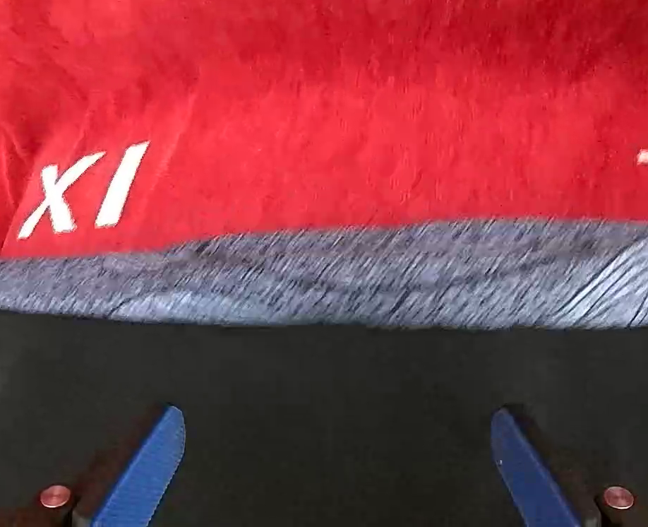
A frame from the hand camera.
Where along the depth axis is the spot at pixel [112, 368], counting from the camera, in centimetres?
It's about 17.8 cm away.
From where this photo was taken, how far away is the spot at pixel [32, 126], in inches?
Maybe 9.3 in.
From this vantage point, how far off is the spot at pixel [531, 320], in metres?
Somewhere near 0.152 m.
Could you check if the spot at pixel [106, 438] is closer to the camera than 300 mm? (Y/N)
Y
